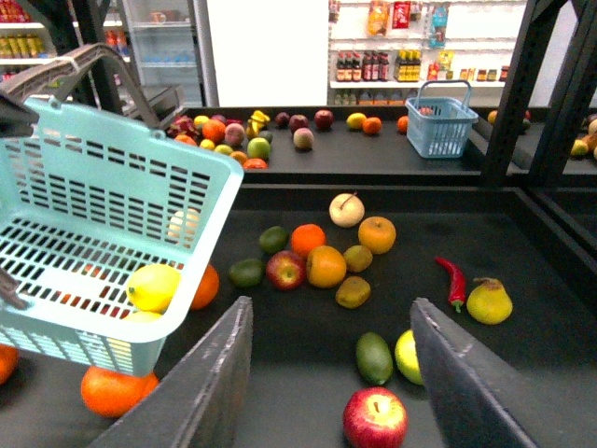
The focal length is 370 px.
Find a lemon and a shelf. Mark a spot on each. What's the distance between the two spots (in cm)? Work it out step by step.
Lemon: at (490, 300), depth ≈ 66.0 cm
Shelf: at (279, 373), depth ≈ 59.2 cm
Difference across the image ≈ 38.8 cm
Depth difference = 66.0 - 59.2 = 6.8 cm
Distance = √(difference across the image² + depth difference²) = √(38.8² + 6.8²) = 39.4 cm
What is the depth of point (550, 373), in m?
0.590
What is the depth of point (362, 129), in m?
1.875
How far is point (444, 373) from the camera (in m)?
0.081
